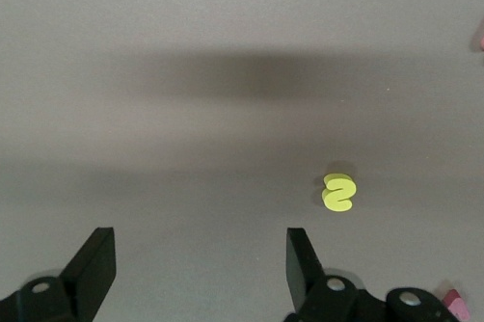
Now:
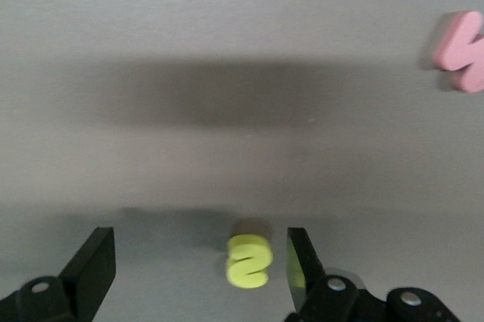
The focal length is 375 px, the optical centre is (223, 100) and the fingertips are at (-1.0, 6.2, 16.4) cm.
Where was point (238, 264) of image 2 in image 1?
[331, 193]
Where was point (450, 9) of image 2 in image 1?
out of view
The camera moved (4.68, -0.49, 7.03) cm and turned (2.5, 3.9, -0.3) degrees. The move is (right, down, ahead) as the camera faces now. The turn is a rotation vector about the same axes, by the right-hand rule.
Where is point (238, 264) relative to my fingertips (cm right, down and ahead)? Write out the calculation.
In image 1: (331, 193)
Lens distortion: small
Corrected for the turn = (331, 193) rotated by (-2.5, -3.9, 0.3) degrees = (304, 209)
Shift in x = 304 - 238 = 66 px
Pixels from centre = 304 - 223 = 81 px
Depth = (focal length * move right - pixels from centre * move ahead) / shift = (375 * 4.68 - 81 * 7.03) / 66 = (1755 - 569.43) / 66 = 1185.57 / 66 = 18.0 cm
Right of the camera = (x - centre x) * depth / focal length = (238 - 223) * 18.0 / 375 = 0.7 cm
Down from the camera = (y - centre y) * depth / focal length = (264 - 100) * 18.0 / 375 = 7.9 cm
From the fingertips = (right, down, depth) - fingertips = (0.7, 7.9, 18.0) - (-1.0, 6.2, 16.4) = (1.7, 1.7, 1.6) cm
Between the fingers? no
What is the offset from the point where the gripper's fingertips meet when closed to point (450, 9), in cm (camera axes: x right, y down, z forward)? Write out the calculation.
In image 1: out of view, so can't triangulate
Estimated depth: about 15.6 cm
Right of the camera: about 9.6 cm
Down from the camera: about -3.9 cm
From the fingertips = (right, down, depth) - fingertips = (9.6, -3.9, 15.6) - (-1.0, 6.2, 16.4) = (10.6, -10.1, -0.8) cm
Between the fingers? no
